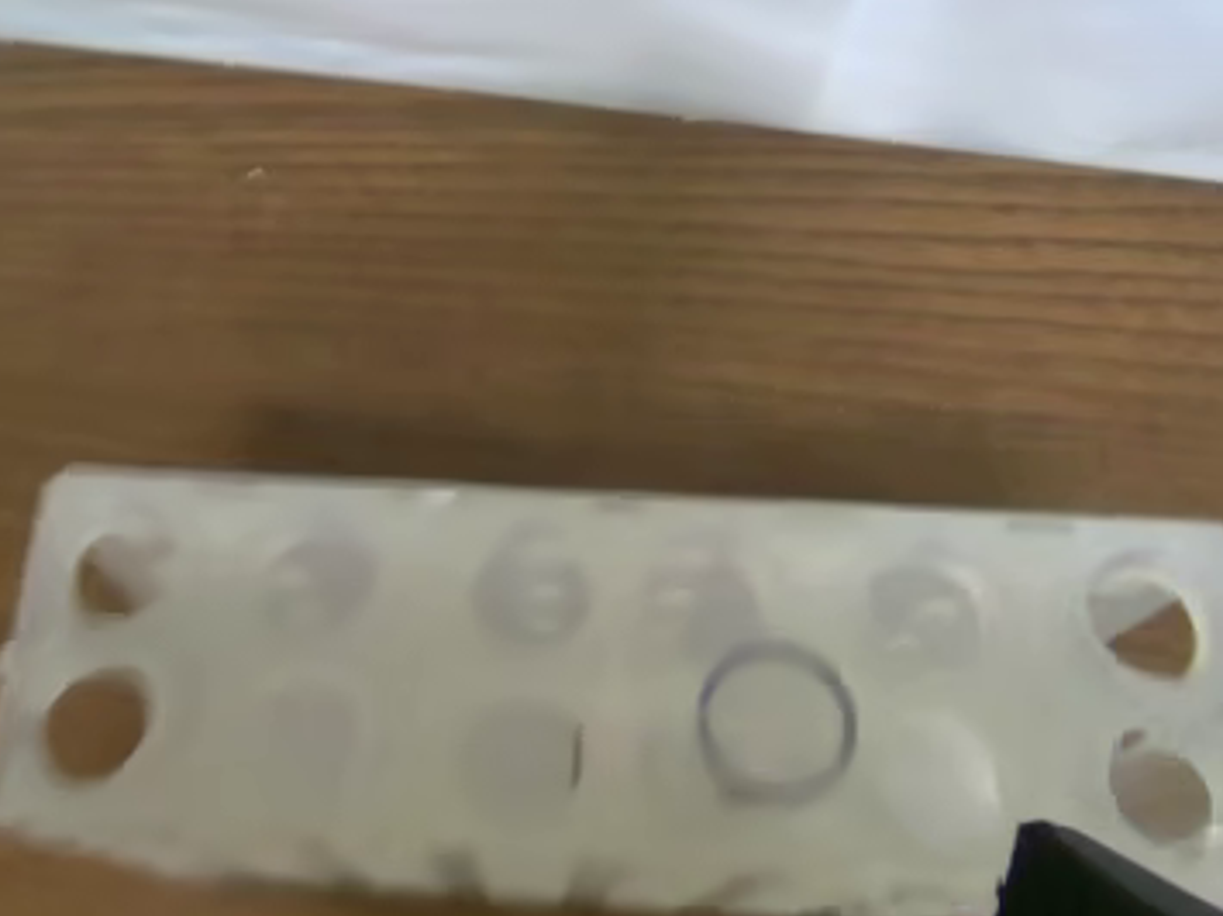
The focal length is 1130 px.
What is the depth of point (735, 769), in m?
0.161
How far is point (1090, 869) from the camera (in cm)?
8.3
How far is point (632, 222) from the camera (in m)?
0.301
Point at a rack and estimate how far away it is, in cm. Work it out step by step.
Position in the image: (628, 742)
Endpoints: (655, 906), (677, 497)
Span in the image = √((677 - 655)² + (906 - 497)²) = 410 px
Real span ≈ 6.0 cm
Depth = focal length · real span / span in the image = 1130 · 6.0 / 410 = 16.5 cm
